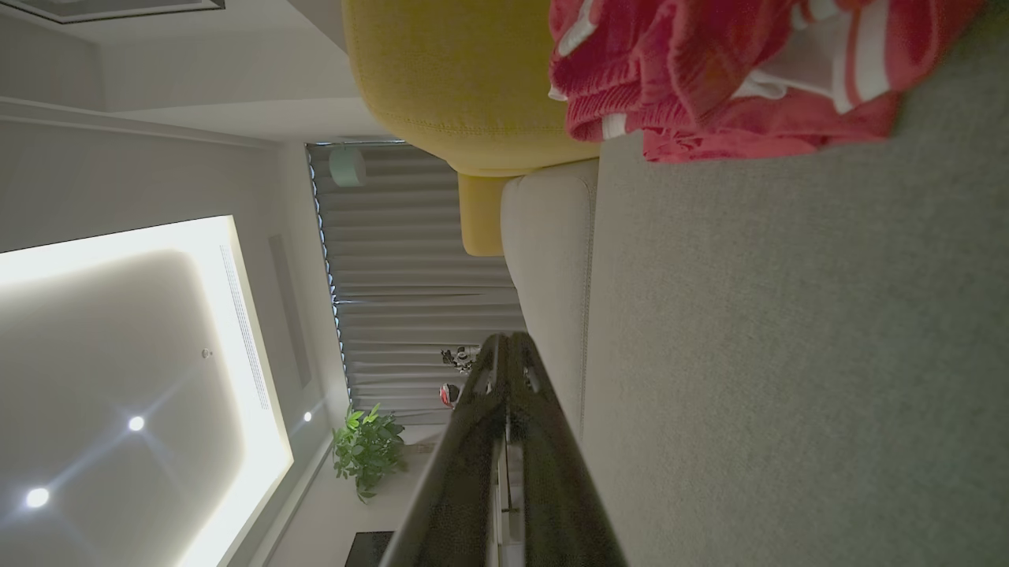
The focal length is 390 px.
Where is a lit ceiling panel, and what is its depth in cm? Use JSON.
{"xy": [118, 353], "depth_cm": 200.2}
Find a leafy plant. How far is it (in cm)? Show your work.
Position in the image: (367, 448)
Opposite edges: (339, 476), (395, 420)
Span in the image = √((395 − 339)² + (476 − 420)²) = 79 px
True span ≈ 69.9 cm
Depth = focal length × true span ÷ span in the image = 390 × 69.9 ÷ 79 = 345.1 cm
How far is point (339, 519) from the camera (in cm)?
322.5
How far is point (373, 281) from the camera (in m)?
3.962
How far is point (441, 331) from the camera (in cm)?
415.7
